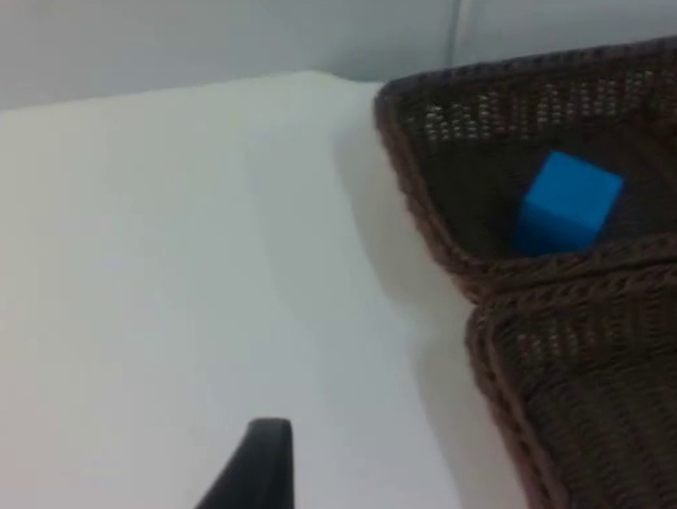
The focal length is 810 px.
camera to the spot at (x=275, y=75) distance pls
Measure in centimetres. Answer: About 69.8 centimetres.
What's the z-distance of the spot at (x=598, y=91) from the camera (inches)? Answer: 24.6 inches, roughly.
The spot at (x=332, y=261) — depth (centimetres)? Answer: I'd say 56.8 centimetres.
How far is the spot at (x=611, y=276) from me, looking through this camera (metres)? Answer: That's 0.487 metres.
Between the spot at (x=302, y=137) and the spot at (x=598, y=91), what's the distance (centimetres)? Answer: It comes to 23.0 centimetres.
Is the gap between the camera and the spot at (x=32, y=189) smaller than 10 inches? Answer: No.
